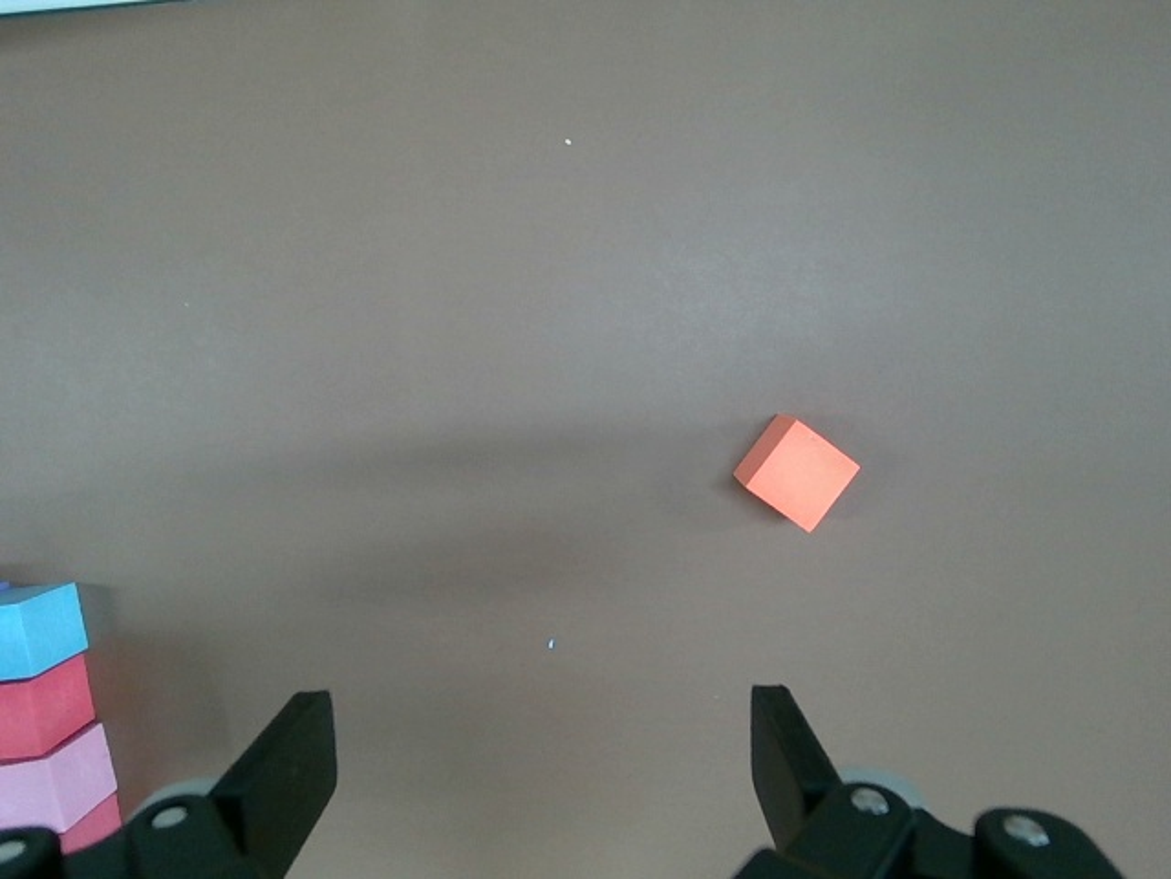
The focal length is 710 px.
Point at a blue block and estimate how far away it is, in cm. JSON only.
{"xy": [42, 627], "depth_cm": 57.2}
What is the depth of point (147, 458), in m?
0.593
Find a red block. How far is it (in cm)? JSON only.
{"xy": [46, 705], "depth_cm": 57.6}
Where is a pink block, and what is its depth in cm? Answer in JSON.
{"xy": [50, 792], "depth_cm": 56.5}
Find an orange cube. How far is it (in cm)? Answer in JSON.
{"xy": [794, 471], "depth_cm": 51.2}
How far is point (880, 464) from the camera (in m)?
0.567
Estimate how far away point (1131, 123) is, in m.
0.530
